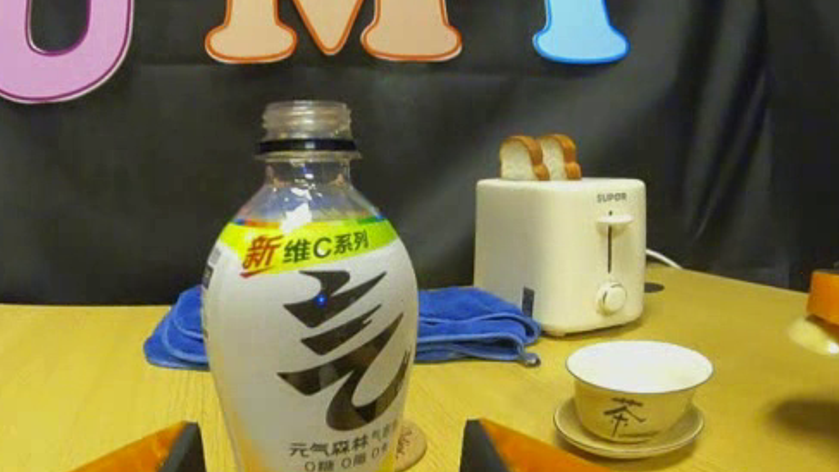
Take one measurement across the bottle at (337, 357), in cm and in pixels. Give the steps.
Real size: about 5.5 cm
Endpoints: (209, 357), (412, 357)
Apparent size = 412 - 209 = 203 px
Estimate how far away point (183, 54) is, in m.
0.76
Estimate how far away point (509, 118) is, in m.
0.86
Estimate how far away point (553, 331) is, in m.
0.53
